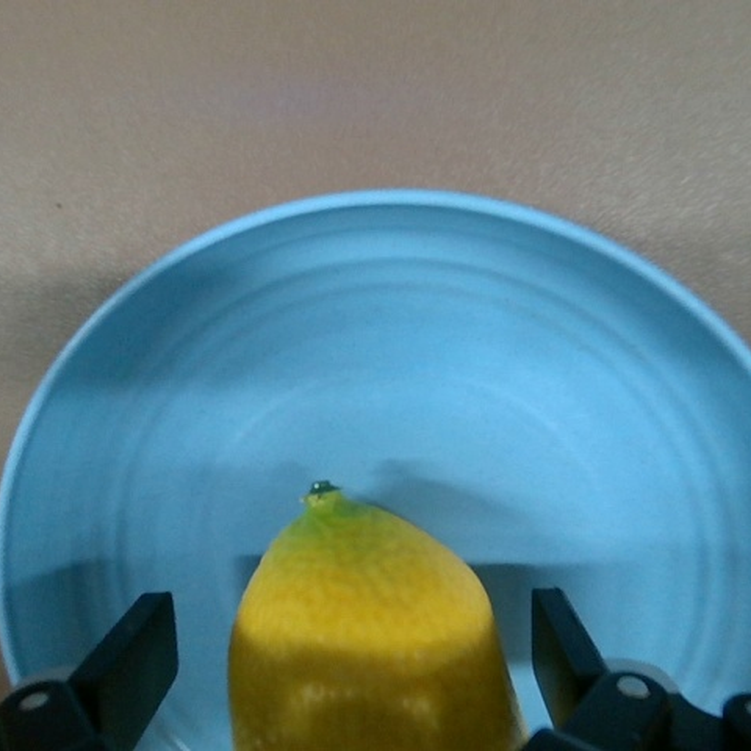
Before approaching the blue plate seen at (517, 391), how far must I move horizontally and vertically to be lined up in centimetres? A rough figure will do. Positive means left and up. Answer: [-4, 6]
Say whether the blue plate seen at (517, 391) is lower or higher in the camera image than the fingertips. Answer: higher
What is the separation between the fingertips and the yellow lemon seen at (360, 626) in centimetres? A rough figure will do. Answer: 5
